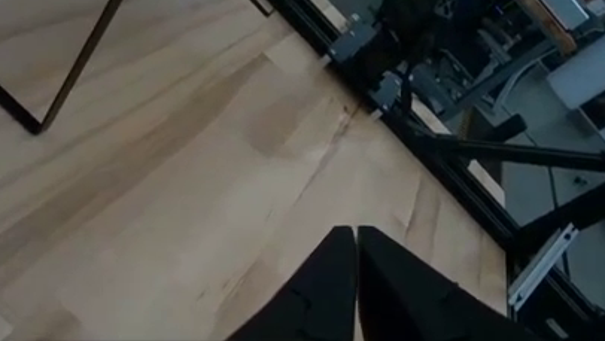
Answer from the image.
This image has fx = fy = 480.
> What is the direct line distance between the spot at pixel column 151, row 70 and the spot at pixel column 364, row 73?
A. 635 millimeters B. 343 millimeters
B
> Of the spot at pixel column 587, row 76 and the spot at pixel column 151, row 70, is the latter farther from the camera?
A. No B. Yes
A
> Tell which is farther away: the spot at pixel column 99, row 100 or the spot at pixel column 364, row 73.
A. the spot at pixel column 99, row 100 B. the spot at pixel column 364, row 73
B
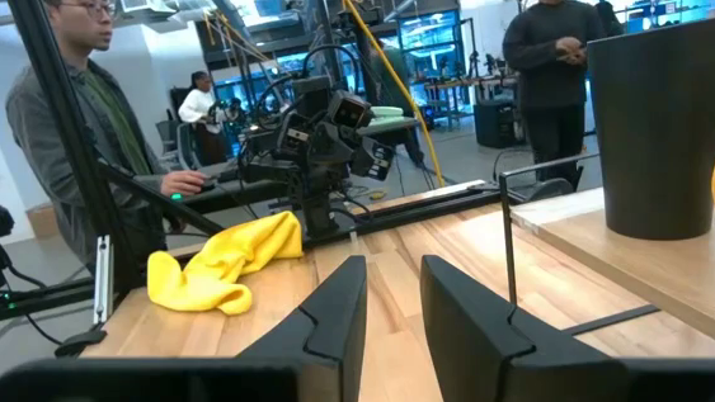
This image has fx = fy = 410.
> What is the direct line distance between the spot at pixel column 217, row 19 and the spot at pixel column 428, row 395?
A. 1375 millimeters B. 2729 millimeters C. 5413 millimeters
C
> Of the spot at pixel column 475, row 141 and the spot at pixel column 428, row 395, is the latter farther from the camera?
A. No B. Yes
A
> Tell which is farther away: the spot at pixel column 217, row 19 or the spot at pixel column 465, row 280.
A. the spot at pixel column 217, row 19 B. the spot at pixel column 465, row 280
A
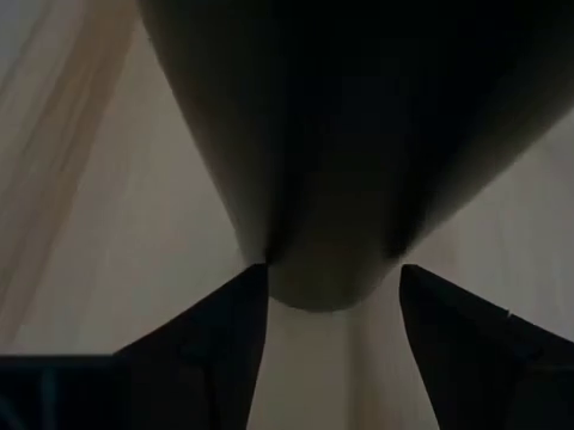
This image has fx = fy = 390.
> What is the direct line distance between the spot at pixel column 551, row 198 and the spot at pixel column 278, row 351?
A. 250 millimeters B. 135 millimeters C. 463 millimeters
B
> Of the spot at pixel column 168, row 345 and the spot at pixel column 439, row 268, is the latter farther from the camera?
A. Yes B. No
A
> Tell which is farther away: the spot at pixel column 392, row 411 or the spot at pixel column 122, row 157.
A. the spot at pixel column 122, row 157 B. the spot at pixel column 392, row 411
A
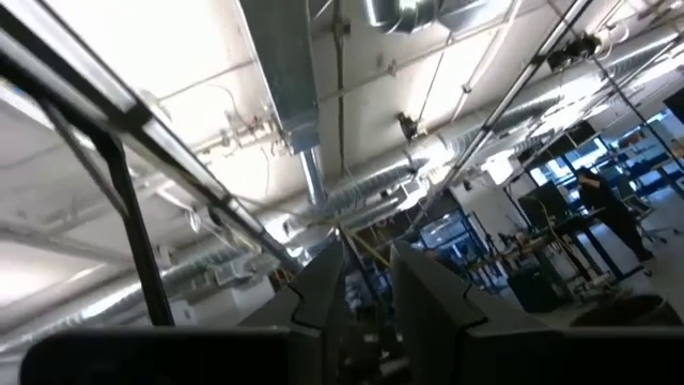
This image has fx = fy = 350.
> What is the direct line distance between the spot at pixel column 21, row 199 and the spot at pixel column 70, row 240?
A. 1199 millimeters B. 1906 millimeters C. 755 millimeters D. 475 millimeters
C
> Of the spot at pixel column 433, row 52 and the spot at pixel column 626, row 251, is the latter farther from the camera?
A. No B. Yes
B
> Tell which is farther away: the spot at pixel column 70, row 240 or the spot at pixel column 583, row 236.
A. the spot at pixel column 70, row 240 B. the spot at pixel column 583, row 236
B
